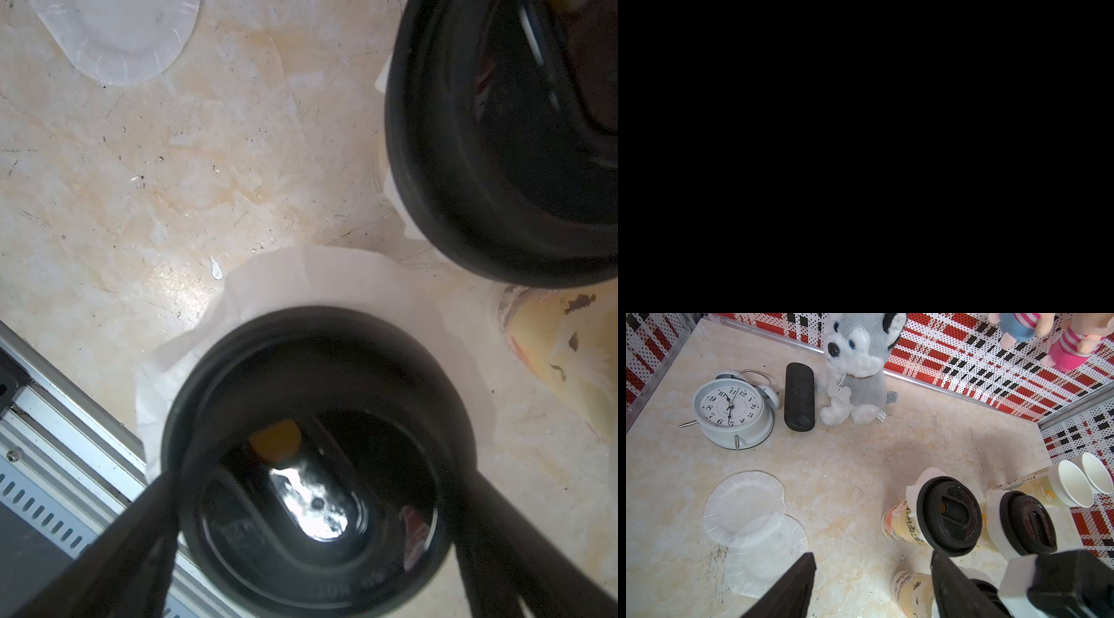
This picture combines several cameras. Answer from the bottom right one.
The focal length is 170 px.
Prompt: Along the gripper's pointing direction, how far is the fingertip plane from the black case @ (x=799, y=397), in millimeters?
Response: 317mm

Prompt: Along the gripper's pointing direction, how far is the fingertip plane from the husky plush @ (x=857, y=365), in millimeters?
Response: 256mm

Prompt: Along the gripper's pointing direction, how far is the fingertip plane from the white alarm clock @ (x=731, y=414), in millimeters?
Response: 243mm

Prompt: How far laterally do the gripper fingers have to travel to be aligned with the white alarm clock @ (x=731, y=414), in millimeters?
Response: 246mm to the left

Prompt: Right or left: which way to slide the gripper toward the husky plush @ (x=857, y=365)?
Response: left

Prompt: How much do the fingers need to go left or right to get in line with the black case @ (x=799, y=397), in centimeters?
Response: 15cm to the left

